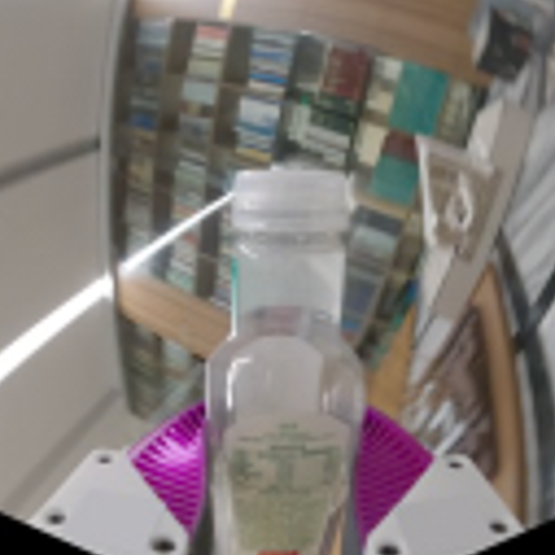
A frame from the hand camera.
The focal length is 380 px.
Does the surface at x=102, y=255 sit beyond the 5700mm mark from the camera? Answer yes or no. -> No.
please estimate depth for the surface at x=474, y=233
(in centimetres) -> 79.0cm.
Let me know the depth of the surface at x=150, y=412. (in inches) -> 186.8in.
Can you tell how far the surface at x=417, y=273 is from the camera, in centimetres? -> 259.3cm.
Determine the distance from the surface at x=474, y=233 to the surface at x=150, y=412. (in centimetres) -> 490.4cm.
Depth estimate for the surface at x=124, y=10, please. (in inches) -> 87.4in.
